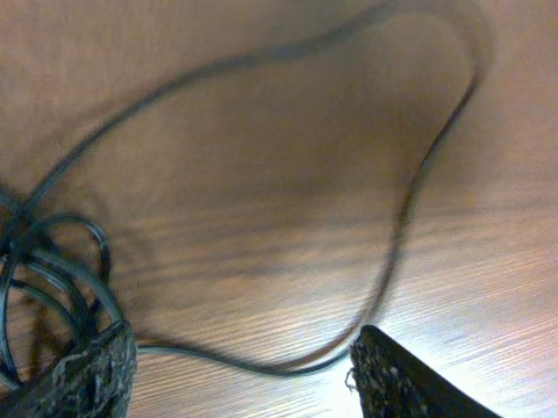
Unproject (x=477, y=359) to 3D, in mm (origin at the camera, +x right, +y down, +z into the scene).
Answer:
(125, 95, 245)

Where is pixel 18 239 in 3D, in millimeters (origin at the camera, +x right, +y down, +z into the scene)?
(-101, 12, 139)

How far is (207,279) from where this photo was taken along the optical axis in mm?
173

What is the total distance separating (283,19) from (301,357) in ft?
0.599

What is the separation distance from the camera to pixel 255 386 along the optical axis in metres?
0.176

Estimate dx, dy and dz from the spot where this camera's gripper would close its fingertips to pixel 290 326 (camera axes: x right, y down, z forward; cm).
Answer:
(1.3, 2.5, 9.4)

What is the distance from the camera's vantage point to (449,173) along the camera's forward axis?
256 millimetres

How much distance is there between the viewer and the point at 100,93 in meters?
0.162

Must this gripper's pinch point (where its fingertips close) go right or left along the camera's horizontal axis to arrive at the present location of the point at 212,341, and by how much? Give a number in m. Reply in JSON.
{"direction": "left", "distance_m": 0.023}

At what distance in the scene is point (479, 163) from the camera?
10.68 inches

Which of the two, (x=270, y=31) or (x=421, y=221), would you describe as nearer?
(x=270, y=31)

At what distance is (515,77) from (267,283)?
0.264m

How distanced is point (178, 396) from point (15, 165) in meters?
0.118

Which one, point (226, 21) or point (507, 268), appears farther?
point (507, 268)

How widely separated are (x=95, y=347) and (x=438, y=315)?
0.698 ft

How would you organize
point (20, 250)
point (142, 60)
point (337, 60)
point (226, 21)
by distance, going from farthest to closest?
point (337, 60) → point (226, 21) → point (142, 60) → point (20, 250)

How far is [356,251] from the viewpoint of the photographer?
0.699ft

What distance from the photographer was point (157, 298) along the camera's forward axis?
0.161 metres

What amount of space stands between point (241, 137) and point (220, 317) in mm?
88

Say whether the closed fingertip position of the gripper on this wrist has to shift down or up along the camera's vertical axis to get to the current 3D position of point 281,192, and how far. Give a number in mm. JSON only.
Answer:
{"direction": "up", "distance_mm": 43}

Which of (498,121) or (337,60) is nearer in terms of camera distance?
(337,60)

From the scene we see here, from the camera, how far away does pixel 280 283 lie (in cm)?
18.9

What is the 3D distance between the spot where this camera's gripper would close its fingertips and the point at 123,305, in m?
0.084

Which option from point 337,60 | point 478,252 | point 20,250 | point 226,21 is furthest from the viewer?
point 478,252

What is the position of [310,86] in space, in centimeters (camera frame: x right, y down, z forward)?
(1.8, -6.9, 21.4)

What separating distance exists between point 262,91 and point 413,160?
0.352 feet

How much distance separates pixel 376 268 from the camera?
218 millimetres
